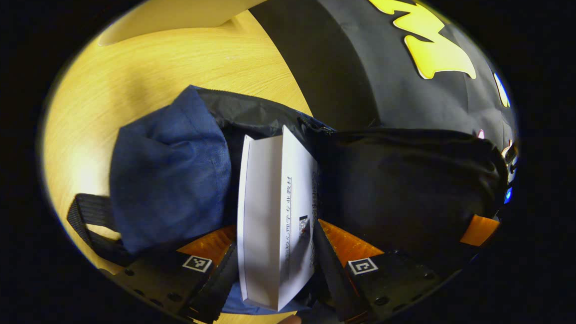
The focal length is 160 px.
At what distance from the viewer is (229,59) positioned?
0.19 metres

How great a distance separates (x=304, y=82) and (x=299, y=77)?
22 millimetres

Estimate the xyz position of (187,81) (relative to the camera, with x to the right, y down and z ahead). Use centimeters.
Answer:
(-12.1, -11.0, 13.7)

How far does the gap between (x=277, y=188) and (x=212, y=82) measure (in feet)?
0.60

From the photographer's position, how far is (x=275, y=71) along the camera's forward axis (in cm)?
29.8

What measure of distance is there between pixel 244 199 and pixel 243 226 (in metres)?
0.02

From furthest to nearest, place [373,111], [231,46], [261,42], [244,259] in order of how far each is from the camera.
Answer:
[373,111]
[261,42]
[231,46]
[244,259]

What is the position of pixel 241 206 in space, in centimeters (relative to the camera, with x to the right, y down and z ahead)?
(-3.2, 3.5, 10.2)

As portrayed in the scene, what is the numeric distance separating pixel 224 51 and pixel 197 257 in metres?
0.29

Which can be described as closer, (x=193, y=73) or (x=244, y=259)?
(x=244, y=259)

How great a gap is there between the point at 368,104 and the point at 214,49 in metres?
0.36

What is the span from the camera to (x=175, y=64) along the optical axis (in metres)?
0.12

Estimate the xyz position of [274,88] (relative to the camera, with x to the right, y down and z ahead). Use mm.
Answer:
(-27, -172, 292)

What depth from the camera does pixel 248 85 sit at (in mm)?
230

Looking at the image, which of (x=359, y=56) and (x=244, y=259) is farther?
(x=359, y=56)

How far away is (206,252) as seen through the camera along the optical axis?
0.07 meters

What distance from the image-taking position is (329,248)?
3.66 inches

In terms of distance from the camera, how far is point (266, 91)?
27.1 centimetres

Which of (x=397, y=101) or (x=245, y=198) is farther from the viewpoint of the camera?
(x=397, y=101)

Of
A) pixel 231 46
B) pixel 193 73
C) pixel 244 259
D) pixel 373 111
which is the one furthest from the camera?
pixel 373 111

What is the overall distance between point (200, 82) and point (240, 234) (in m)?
0.20

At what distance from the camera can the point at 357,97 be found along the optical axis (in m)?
0.34

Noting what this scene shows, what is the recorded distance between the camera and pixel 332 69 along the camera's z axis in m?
0.31
